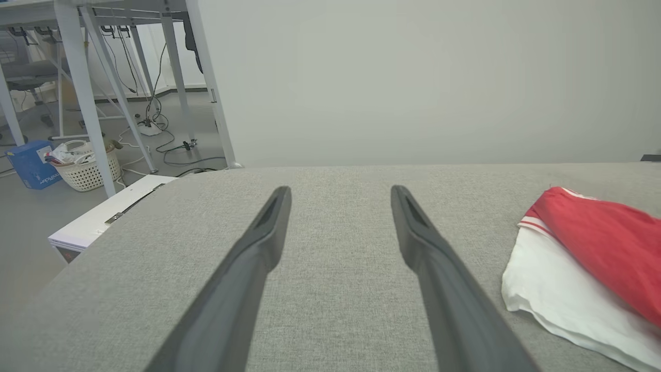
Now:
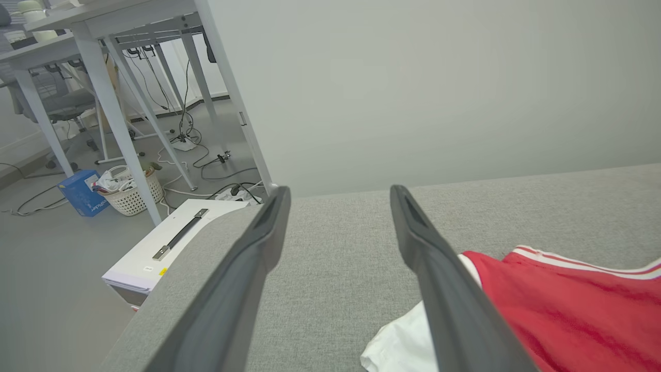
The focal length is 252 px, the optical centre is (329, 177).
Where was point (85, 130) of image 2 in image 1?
[42, 103]
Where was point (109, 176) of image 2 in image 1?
[64, 149]
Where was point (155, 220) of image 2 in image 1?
[110, 194]
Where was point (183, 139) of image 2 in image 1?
[148, 124]
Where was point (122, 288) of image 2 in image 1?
[67, 249]
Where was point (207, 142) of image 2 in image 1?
[173, 130]
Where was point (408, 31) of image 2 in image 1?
[365, 36]
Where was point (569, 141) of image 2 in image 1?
[493, 146]
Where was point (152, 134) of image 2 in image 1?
[115, 116]
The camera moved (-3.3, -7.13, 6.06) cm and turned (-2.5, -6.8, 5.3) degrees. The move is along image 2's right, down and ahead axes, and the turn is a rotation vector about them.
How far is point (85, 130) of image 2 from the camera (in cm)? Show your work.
In image 1: (42, 103)
Lens distortion: too large to triangulate
Depth by eye ~ 201.1 cm
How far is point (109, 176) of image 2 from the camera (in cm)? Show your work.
In image 1: (64, 149)
Lens distortion: too large to triangulate
Depth by eye ~ 121.1 cm
